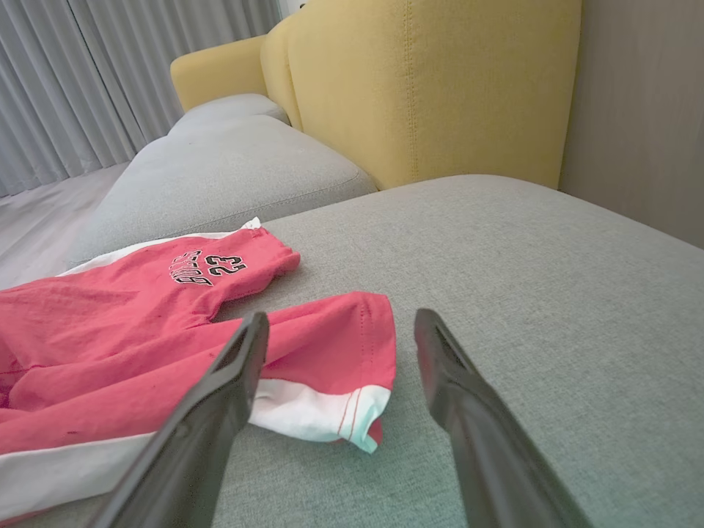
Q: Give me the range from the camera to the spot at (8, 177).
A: 9.7 ft
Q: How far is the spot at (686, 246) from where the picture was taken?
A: 0.9 ft
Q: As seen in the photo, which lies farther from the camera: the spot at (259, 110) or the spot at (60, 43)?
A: The spot at (60, 43)
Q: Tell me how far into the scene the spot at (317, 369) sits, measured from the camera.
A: 0.6 ft
